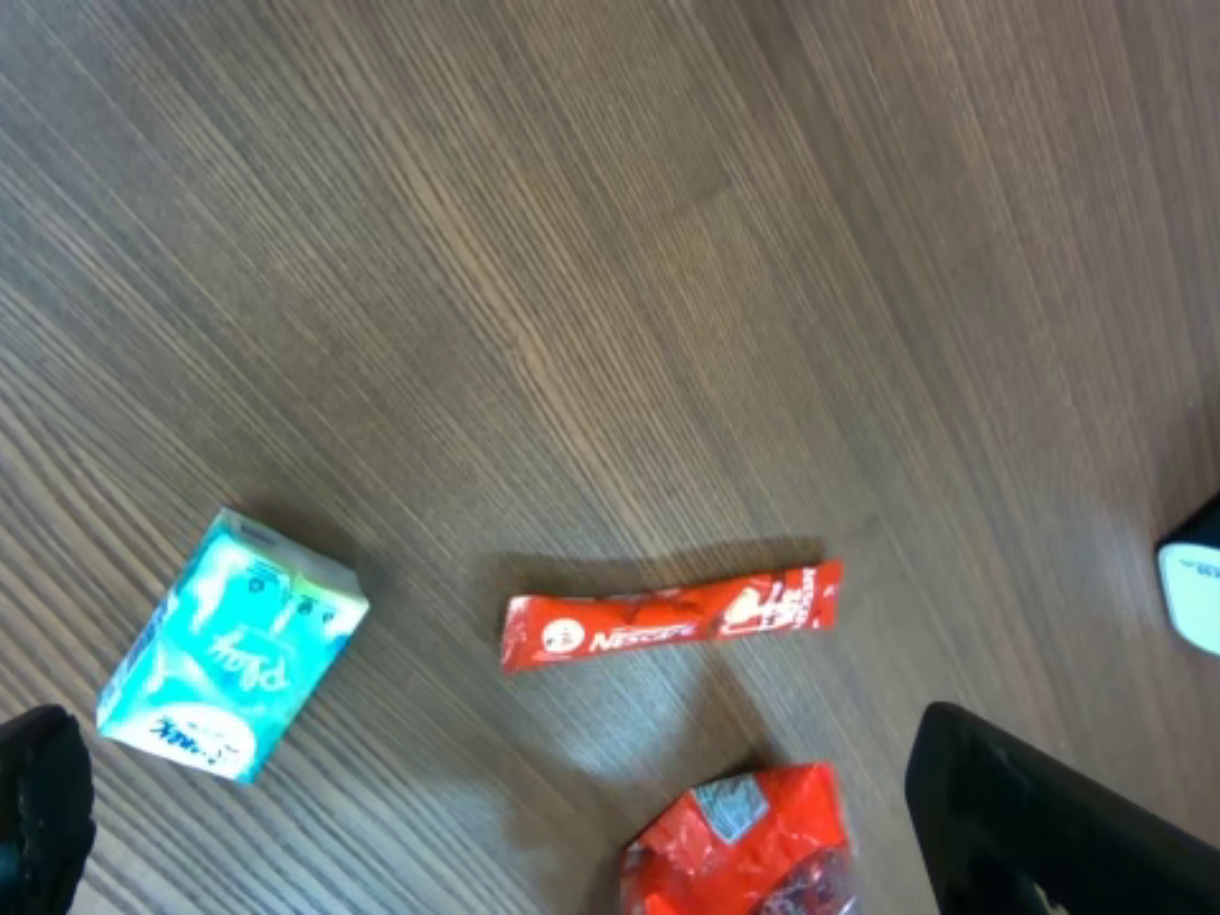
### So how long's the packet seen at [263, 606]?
~74mm

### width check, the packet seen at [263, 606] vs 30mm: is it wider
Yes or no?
yes

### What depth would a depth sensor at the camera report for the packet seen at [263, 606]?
~244mm

